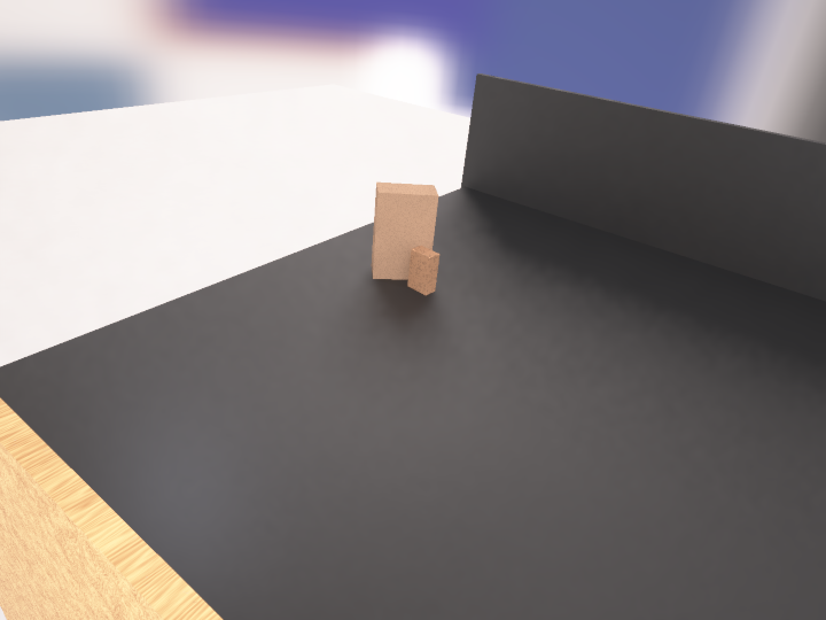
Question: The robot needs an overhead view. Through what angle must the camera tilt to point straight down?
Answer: around 59 deg

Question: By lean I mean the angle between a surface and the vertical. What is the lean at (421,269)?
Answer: around 0 deg

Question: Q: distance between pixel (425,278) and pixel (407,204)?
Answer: around 5.0 inches

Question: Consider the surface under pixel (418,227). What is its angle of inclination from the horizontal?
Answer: around 90 deg

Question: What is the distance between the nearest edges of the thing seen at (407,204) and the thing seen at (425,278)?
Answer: around 0.3 inches

